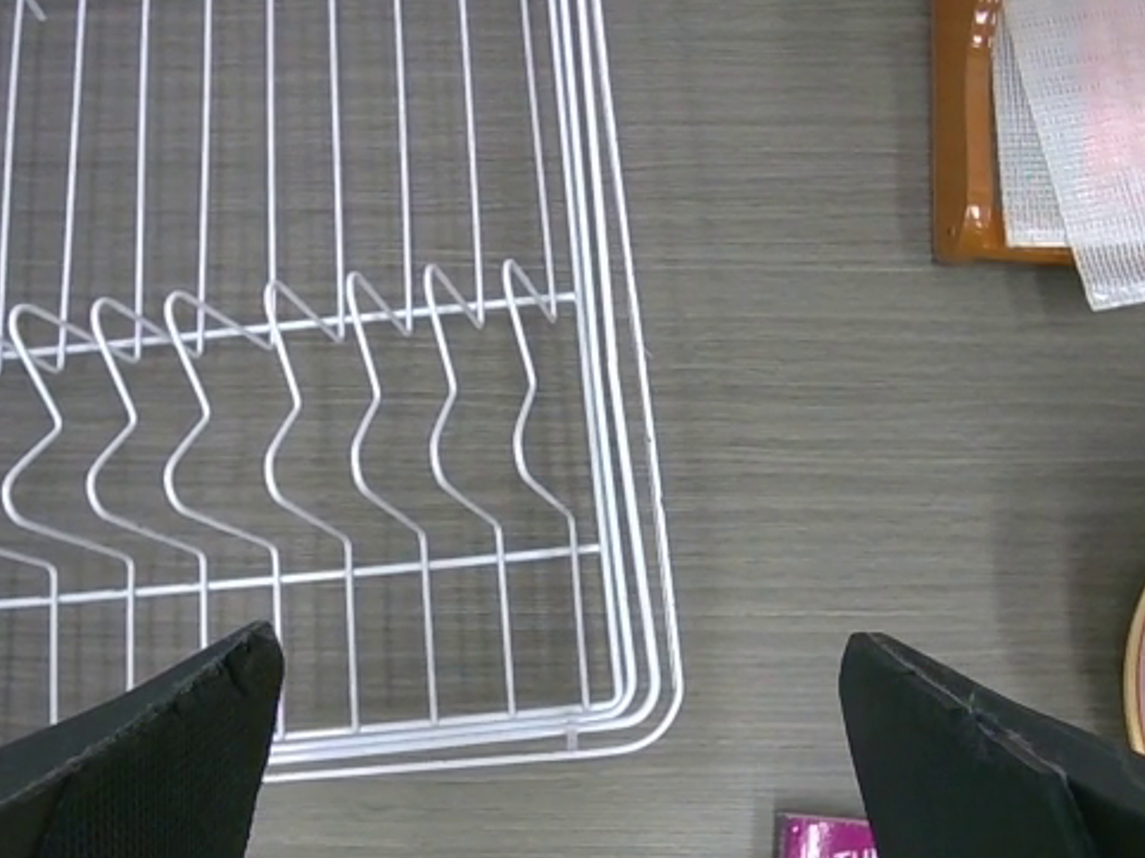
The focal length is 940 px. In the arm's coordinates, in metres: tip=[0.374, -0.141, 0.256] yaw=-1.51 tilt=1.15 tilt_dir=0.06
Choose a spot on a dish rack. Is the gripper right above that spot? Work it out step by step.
Dish rack: at (252, 324)
Spot straight below the gripper: (582, 737)
Gap right in the image ≈ -0.147 m
Gap up in the image ≈ 0.181 m
Image right, in the arm's axes = (cos(yaw), sin(yaw)) = (cos(-1.51), sin(-1.51)) = (0.061, -0.998)
Image up, in the arm's axes = (-sin(yaw), cos(yaw)) = (0.998, 0.061)
Move = gap right · image right + gap up · image up = -0.147 · (0.061, -0.998) + 0.181 · (0.998, 0.061) = (0.172, 0.158) m
Goal = tip + move = (0.374, -0.141) + (0.172, 0.158) = (0.546, 0.017) m
Length of the move = √(0.172² + 0.158²) = 0.234 m
Lined up (within 0.02 m)? 0.234 ≥ 0.02, so no
